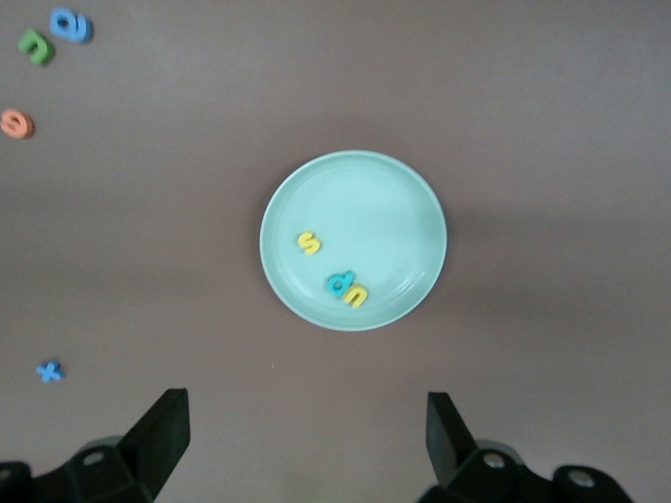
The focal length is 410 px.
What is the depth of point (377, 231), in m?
0.45
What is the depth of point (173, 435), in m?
0.14
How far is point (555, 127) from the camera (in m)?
0.42
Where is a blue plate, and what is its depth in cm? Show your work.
Location: (373, 214)
Opposite edges: (260, 241), (447, 241)
Apparent size = 447 − 260 = 187 px
True size ≈ 19.8 cm
Depth = focal length × true size ÷ apparent size = 410 × 19.8 ÷ 187 = 43.4 cm
